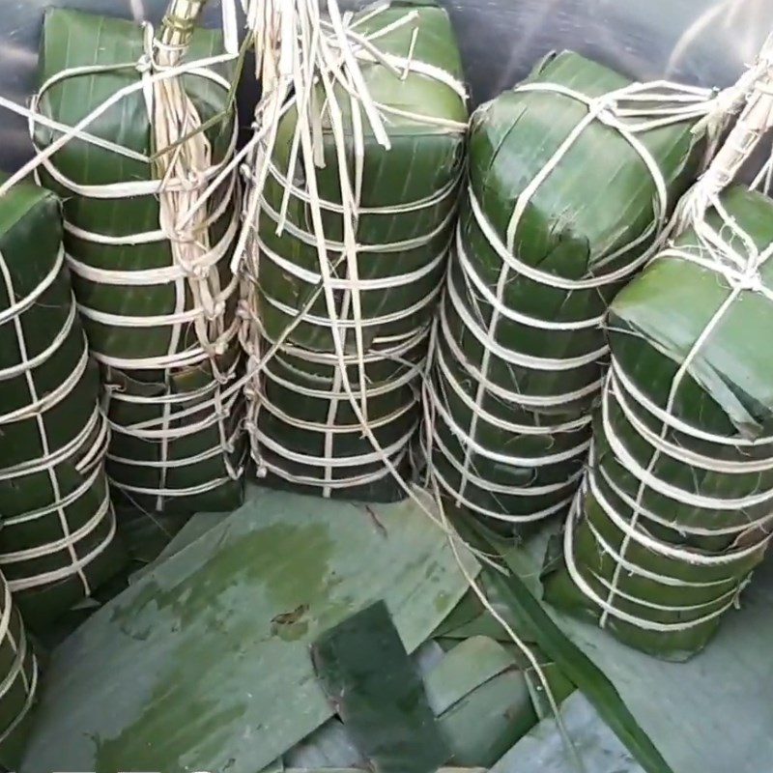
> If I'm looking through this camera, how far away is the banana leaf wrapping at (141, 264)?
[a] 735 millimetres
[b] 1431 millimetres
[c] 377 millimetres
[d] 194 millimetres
a
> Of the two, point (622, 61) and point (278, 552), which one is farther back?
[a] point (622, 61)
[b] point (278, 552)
b
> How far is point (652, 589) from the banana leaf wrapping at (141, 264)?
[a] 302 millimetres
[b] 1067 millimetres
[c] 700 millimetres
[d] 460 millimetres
a
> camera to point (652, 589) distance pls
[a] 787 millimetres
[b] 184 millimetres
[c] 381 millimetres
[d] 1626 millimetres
a
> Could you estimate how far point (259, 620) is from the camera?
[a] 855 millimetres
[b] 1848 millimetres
a
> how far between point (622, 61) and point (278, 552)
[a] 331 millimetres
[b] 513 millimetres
a
